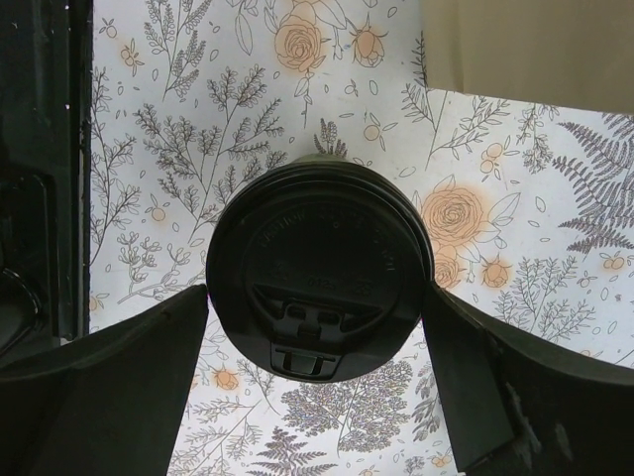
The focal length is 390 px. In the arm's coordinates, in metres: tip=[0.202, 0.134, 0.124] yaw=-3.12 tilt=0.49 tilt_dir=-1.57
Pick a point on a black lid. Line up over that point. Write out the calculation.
Black lid: pixel (317, 268)
Spot straight below the gripper: (313, 292)
Gap right in the picture: about 0.002 m
Gap up in the picture: about 0.013 m
Picture right, in the arm's axes = (cos(yaw), sin(yaw)) = (cos(-3.12), sin(-3.12)) = (-1.000, -0.022)
Picture up, in the arm's axes = (-sin(yaw), cos(yaw)) = (0.022, -1.000)
Move = gap right * picture right + gap up * picture up = 0.002 * (-1.000, -0.022) + 0.013 * (0.022, -1.000) = (-0.002, -0.013) m
Goal = tip + move = (0.202, 0.134) + (-0.002, -0.013) = (0.200, 0.121) m
Length of the move = sqrt((-0.002)^2 + (-0.013)^2) = 0.013 m
Lined up to begin with (within 0.02 m)? 0.013 < 0.02, so yes
